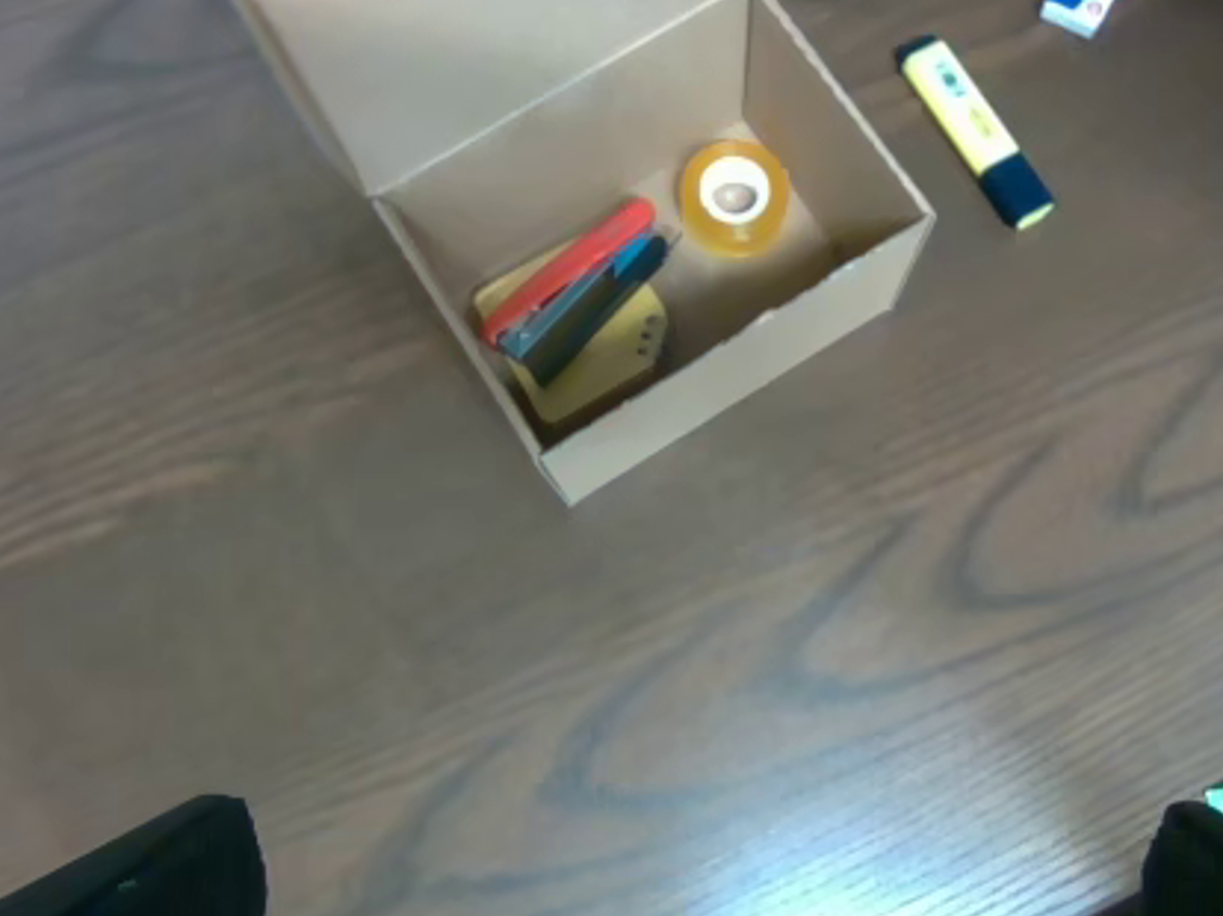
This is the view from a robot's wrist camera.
Prompt: In terms of the image's left and right, which way does the lid go to reach the yellow tape roll?
Response: right

Prompt: In the wrist camera's frame, what's the left/right, up/down and forward/back translation from the yellow tape roll at column 734, row 181 to the yellow highlighter at column 926, row 57? (in meters) Positive means right and up and forward.
Response: [0.101, 0.070, 0.013]

Prompt: Quick one: the yellow tape roll narrower than 0.04 metres? Reply YES or NO.
Response: NO.

